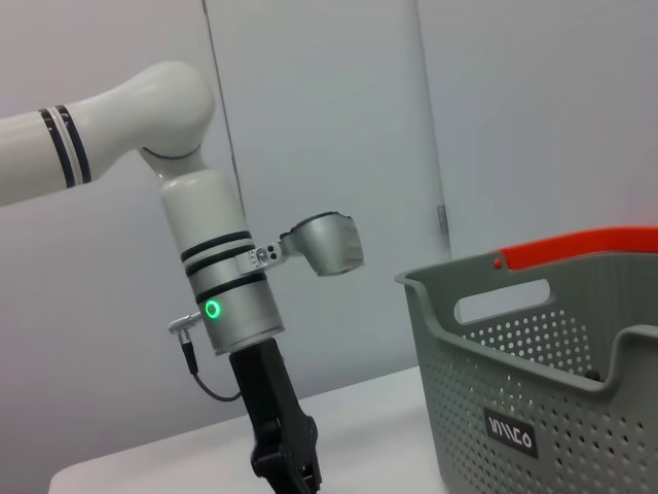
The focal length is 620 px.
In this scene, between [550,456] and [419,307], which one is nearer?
[550,456]

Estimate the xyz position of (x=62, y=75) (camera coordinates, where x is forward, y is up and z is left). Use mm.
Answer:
(849, 235, 369)

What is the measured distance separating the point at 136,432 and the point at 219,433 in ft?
0.537

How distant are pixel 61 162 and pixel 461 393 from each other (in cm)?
35.6

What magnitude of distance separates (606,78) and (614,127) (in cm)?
5.0

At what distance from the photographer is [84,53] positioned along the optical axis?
2.796ft

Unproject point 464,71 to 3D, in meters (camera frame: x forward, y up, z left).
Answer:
(0.849, 0.241, -0.175)

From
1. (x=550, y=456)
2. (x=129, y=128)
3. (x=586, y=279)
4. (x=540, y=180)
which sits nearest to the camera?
(x=550, y=456)

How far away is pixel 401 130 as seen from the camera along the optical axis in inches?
37.11

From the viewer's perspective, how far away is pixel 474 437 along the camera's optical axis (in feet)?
1.554

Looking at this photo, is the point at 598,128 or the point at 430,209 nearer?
the point at 598,128

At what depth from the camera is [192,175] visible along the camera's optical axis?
0.537m

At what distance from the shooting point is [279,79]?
2.974 ft

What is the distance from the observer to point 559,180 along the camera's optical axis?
2.370 ft

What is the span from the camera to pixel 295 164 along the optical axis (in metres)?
0.919

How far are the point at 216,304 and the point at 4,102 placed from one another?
52.9cm

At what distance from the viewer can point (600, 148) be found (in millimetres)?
660

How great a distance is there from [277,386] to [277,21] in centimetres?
58.2

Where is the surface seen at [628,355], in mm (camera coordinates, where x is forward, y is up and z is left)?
(307, -52, -143)

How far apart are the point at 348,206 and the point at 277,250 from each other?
1.382 feet

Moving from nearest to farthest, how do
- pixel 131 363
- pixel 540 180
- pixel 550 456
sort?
1. pixel 550 456
2. pixel 540 180
3. pixel 131 363

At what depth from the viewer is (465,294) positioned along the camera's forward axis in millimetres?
606

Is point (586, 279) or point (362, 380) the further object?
point (362, 380)
